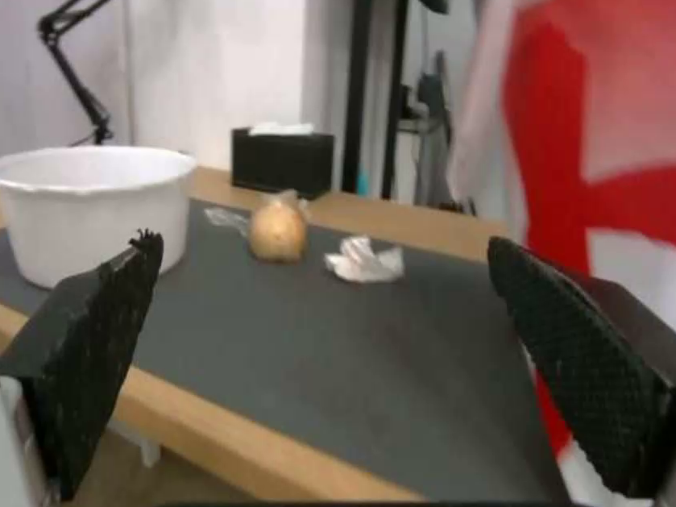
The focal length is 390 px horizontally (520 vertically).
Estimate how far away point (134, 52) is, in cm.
112.1
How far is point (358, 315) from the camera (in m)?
0.418
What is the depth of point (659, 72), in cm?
17.8
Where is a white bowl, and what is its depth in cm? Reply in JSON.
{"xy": [89, 199], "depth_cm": 38.0}
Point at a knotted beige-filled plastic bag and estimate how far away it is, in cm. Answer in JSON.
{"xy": [277, 229], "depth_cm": 51.7}
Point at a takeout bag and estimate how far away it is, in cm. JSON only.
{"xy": [600, 118], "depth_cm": 20.1}
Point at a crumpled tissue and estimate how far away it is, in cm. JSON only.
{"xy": [364, 261], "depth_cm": 48.5}
